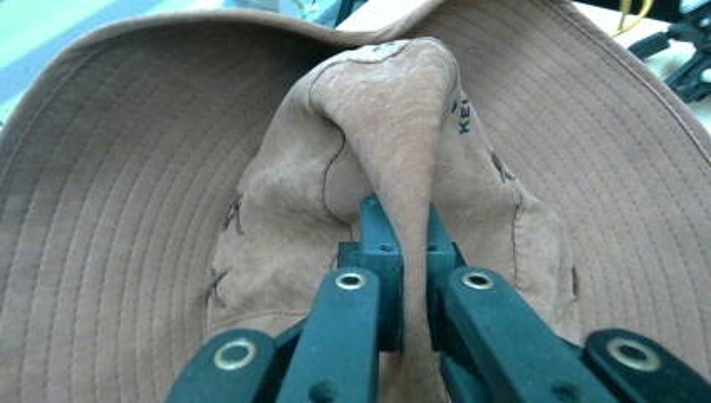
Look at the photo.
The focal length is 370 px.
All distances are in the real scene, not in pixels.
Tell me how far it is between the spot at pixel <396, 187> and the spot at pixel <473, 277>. Somewhere around 0.029 metres.
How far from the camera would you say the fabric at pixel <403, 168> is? About 0.092 metres.
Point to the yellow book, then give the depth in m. I don't see a yellow book.
